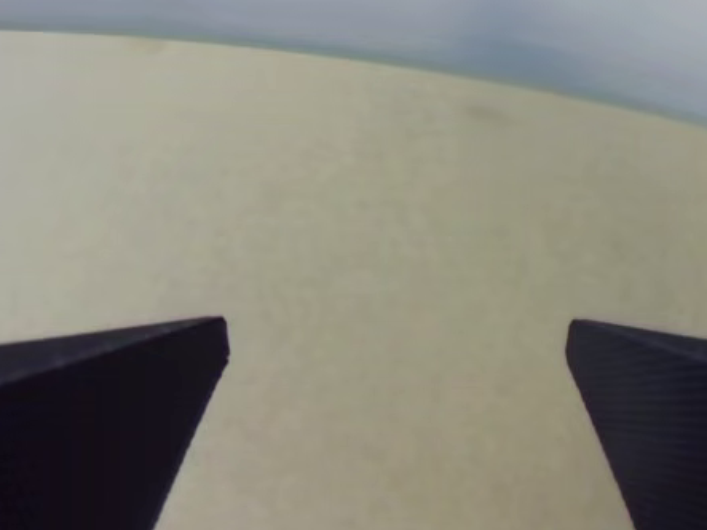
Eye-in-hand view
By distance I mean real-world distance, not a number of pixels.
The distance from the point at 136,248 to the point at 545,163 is 28.5 cm.
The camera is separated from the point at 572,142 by 37.9 cm.
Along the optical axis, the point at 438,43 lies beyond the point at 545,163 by 16.4 cm.
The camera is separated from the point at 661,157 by 37.2 cm.
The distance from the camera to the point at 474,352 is 29.6 cm.
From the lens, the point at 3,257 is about 32.7 cm away.
